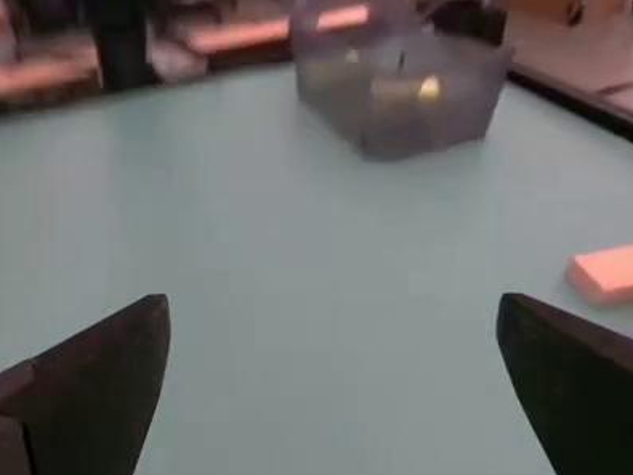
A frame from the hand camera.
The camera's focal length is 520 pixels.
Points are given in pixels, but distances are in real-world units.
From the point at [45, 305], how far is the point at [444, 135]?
0.324 m
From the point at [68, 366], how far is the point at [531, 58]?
3.092 m
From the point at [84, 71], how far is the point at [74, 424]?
0.584 m
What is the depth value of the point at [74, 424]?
0.066 m
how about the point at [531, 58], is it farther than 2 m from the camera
yes
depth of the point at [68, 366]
0.069 m
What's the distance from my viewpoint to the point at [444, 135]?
0.432 m
